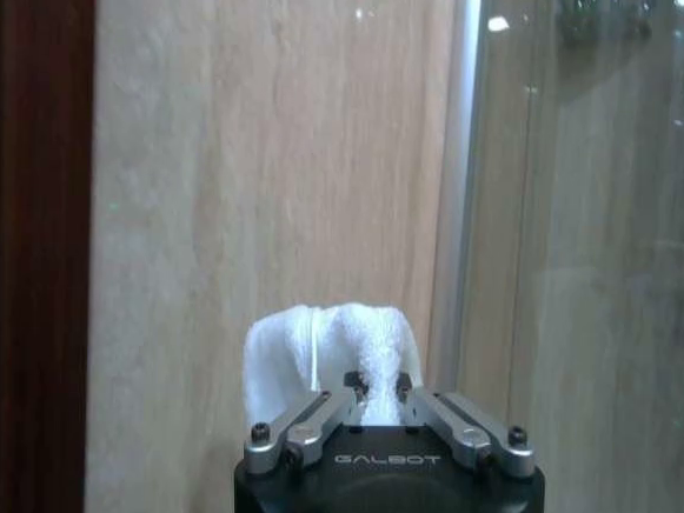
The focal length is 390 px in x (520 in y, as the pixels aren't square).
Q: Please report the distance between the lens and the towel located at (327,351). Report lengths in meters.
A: It's roughly 0.224 meters from the lens.
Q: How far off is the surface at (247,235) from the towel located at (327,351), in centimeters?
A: The distance is about 17.3 centimeters.
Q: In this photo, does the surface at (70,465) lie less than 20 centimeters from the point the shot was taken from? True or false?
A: false
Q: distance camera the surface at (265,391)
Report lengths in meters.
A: The depth is 0.242 meters.
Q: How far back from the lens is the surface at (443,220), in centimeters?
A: Roughly 62.6 centimeters.
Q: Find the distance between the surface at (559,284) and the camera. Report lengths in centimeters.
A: Maybe 54.1 centimeters.
